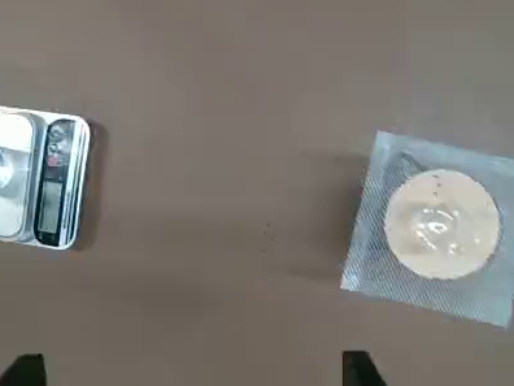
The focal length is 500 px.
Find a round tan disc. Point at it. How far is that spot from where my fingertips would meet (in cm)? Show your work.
Where the fingertips would meet: at (198, 355), depth ≈ 15.6 cm
Round tan disc: at (441, 225), depth ≈ 37.7 cm
Forward = object depth - fingertip depth = 37.7 - 15.6 = 22.1 cm
Right of the fingertips ≈ 17.1 cm
Down from the fingertips ≈ -2.0 cm
Straight-line distance = √(forward² + right² + down²) = √(22.1² + 17.1² + (-2.0)²) = 28.0 cm
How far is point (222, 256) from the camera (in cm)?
53.8
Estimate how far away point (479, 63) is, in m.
0.50
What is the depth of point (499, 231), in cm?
37.6
